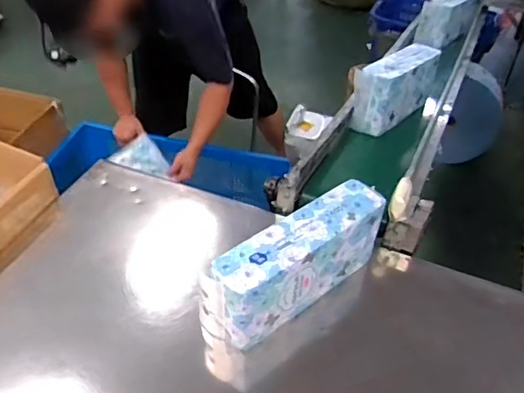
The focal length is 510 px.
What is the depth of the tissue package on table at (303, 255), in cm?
90.7
